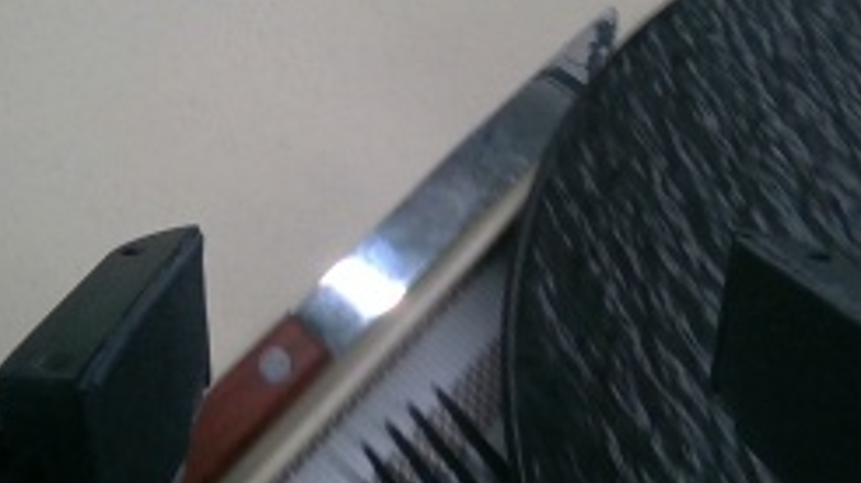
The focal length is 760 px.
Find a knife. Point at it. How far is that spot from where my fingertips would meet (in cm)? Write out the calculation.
Where the fingertips would meet: pixel (451, 274), depth ≈ 11.2 cm
Knife: pixel (358, 292), depth ≈ 16.5 cm
Ahead = object depth - fingertip depth = 16.5 - 11.2 = 5.3 cm
Right of the fingertips ≈ -1.6 cm
Down from the fingertips ≈ 0.7 cm
Straight-line distance = sqrt(ahead^2 + right^2 + down^2) = sqrt(5.3^2 + (-1.6)^2 + 0.7^2) = 5.6 cm
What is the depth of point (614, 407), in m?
0.135
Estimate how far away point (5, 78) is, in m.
0.191
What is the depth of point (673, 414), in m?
0.136
